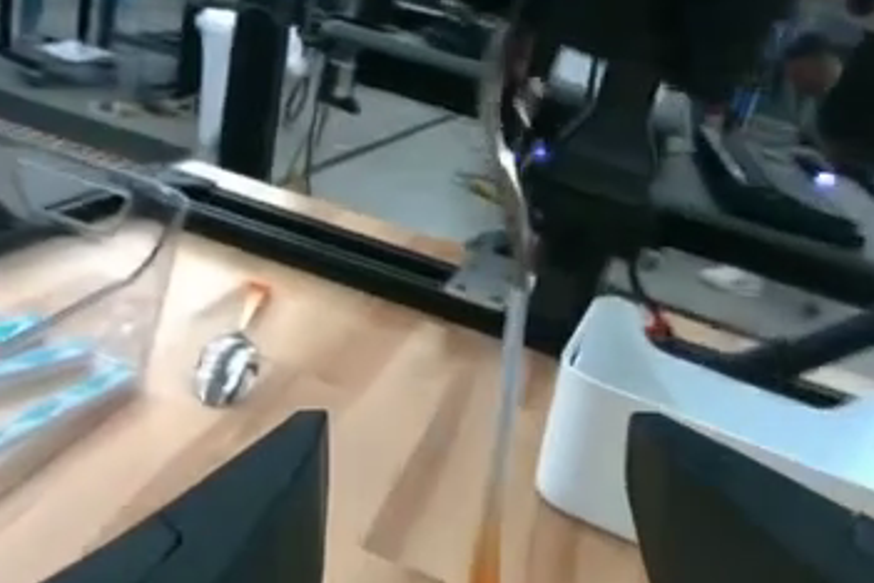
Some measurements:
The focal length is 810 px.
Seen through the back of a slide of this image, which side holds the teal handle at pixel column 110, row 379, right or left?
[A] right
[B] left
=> [A] right
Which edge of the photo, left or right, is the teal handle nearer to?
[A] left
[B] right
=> [A] left
